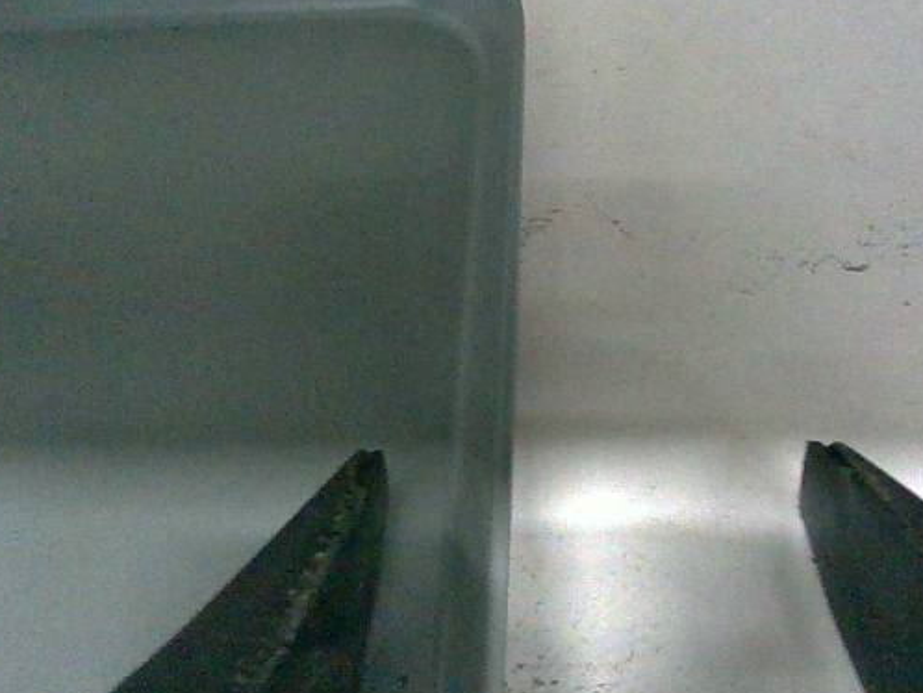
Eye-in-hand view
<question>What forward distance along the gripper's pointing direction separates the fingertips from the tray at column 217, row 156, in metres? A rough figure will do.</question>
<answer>0.06 metres</answer>
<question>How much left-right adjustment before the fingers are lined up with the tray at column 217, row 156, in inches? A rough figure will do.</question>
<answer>left: 3 inches</answer>
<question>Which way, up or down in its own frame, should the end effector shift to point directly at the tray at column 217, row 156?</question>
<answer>up</answer>
